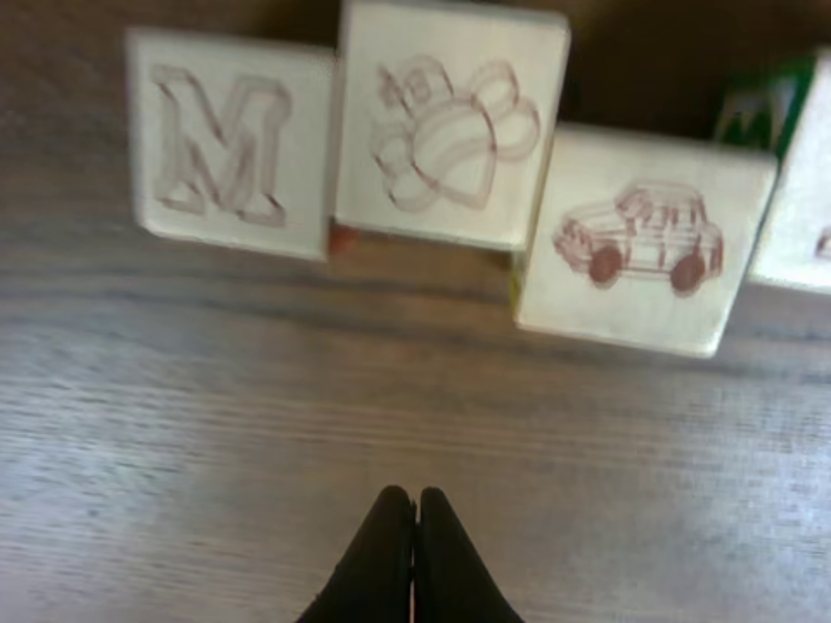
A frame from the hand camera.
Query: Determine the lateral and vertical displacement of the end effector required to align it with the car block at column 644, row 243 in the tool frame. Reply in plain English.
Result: Needs 1.3 inches right and 1.8 inches up to point at the car block at column 644, row 243.
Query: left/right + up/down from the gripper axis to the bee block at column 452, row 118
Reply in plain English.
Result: The alignment correction needed for the bee block at column 452, row 118 in the gripper's frame is 0.2 inches right and 2.5 inches up.
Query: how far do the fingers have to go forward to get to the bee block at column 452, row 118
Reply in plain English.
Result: Around 0.4 inches forward.
